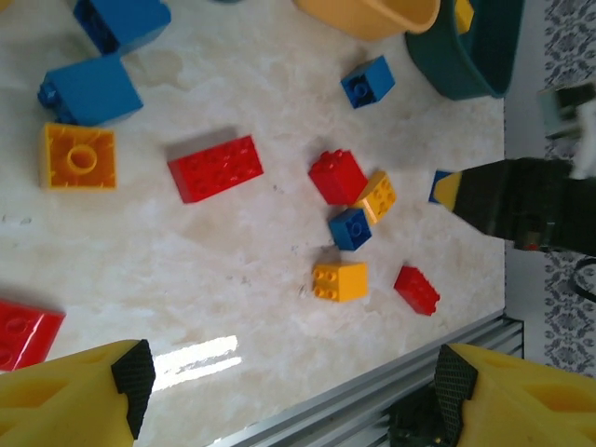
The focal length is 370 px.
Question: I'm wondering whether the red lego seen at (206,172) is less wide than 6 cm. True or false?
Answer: True

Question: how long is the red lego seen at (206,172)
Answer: I make the red lego seen at (206,172) about 6.5 cm.

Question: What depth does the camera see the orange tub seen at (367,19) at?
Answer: Roughly 31.9 cm.

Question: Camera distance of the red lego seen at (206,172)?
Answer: The camera is 25.3 cm from the red lego seen at (206,172).

